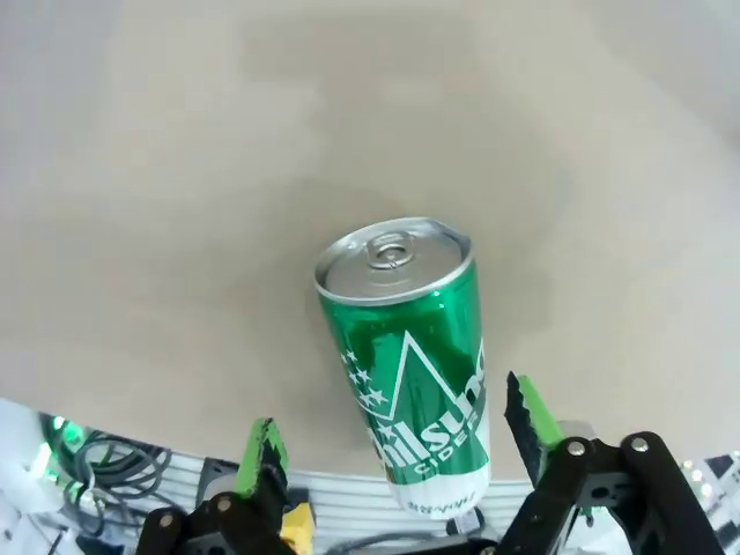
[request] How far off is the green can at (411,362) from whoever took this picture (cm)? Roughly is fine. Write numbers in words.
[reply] Thirteen centimetres.
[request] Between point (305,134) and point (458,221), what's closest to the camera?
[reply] Point (305,134).
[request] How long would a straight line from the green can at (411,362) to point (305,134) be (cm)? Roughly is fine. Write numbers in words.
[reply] Eight centimetres.
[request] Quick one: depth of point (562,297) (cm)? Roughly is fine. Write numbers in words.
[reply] Eighteen centimetres.
